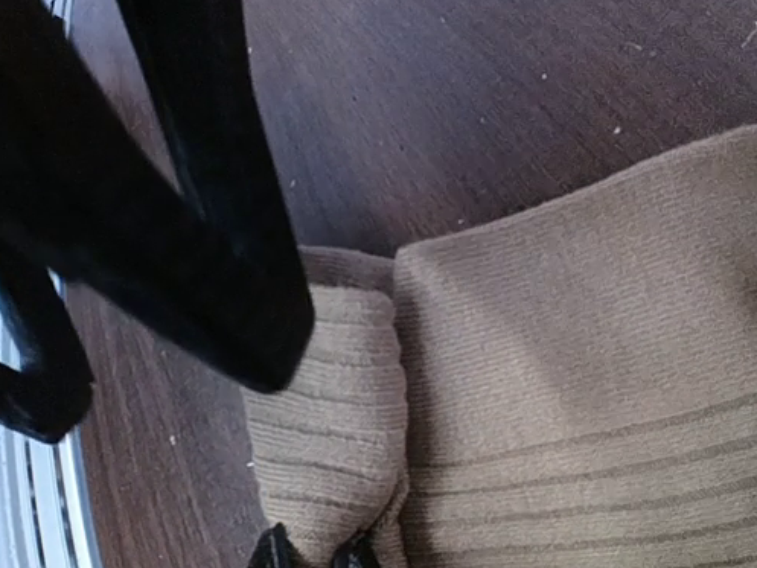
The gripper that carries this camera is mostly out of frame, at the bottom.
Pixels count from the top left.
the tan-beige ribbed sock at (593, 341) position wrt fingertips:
4.5 centimeters right, then 4.7 centimeters up, then 0.2 centimeters forward.
